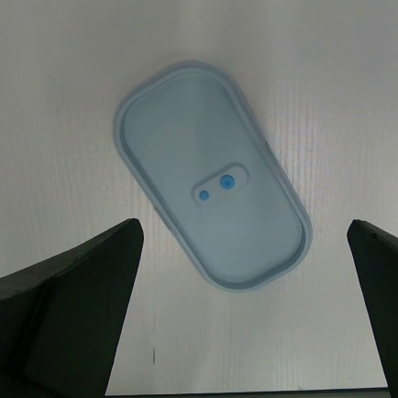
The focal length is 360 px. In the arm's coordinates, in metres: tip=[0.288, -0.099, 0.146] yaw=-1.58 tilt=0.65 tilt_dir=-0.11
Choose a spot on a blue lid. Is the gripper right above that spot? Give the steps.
Blue lid: at (210, 188)
Spot straight below the gripper: (237, 172)
Gap right in the image ≈ -0.021 m
Gap up in the image ≈ -0.013 m
Image right, in the arm's axes = (cos(yaw), sin(yaw)) = (cos(-1.58), sin(-1.58)) = (-0.009, -1.000)
Image up, in the arm's axes = (-sin(yaw), cos(yaw)) = (1.000, -0.009)
Move = gap right × image right + gap up × image up = -0.021 × (-0.009, -1.000) + (-0.013) × (1.000, -0.009) = (-0.013, 0.021) m
New position = tip + move = (0.288, -0.099) + (-0.013, 0.021) = (0.275, -0.078) m
Length of the move = √((-0.013)² + 0.021²) = 0.025 m
Lined up (within 0.02 m)? 0.025 ≥ 0.02, so no
